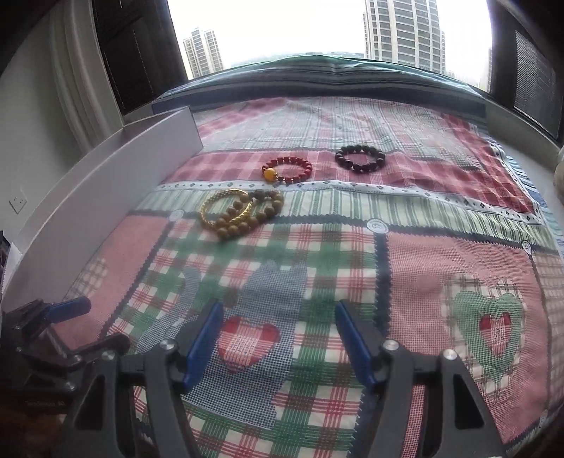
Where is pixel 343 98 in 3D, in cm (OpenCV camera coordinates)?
(17.8, -39.3, 47.3)

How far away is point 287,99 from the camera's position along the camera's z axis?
0.509m

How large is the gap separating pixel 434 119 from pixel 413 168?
1.096 feet

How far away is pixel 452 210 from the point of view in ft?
0.648

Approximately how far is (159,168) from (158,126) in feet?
0.252

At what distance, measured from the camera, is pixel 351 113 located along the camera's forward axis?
41.5 cm

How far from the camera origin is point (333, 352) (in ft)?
0.444

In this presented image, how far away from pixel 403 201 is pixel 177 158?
379 mm

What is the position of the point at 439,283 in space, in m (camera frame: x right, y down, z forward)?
(0.139, 0.035, 0.147)

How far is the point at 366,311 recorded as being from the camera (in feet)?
0.492

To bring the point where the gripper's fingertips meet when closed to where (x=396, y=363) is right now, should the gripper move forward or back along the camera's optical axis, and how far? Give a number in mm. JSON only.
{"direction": "back", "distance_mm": 69}

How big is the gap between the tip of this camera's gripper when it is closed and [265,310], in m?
0.043

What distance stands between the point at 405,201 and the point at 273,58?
72.7cm

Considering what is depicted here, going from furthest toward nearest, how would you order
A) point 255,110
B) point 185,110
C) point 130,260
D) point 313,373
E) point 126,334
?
point 255,110 → point 185,110 → point 130,260 → point 126,334 → point 313,373

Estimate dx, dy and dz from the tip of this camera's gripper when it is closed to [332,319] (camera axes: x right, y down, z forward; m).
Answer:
(0.039, 0.020, 0.023)

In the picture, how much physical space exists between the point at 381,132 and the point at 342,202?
8.84 inches

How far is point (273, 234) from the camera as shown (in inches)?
8.53

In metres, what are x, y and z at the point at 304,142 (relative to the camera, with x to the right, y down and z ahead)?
(0.045, -0.174, 0.343)

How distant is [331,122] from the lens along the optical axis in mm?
390

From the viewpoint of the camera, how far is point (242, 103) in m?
0.549

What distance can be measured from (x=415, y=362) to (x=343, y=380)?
7.5cm

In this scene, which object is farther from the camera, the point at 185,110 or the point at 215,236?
the point at 185,110

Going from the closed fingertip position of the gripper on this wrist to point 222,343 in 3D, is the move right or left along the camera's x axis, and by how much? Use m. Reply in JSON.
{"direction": "left", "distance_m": 0.044}

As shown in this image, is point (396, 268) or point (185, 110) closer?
point (396, 268)

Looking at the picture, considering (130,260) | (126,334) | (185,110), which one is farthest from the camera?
(185,110)

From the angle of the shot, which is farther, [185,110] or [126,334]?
[185,110]

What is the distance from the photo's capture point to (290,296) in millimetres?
170
